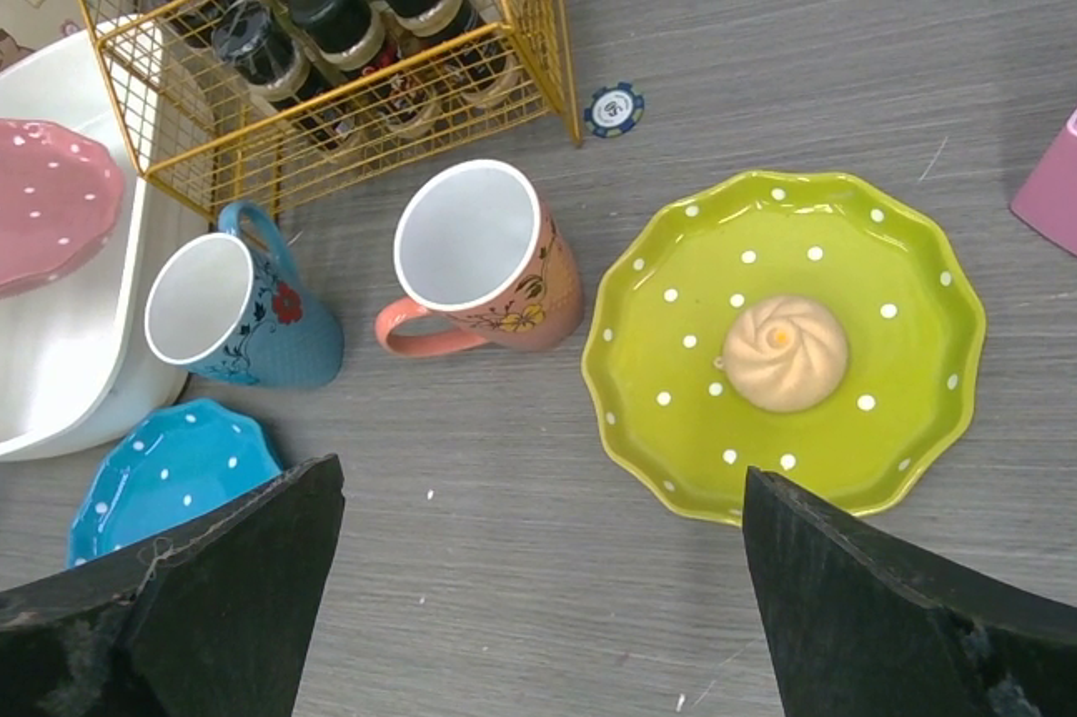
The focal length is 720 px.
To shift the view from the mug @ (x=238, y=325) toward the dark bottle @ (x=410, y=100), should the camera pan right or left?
right
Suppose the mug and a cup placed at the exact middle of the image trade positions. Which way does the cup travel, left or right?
left
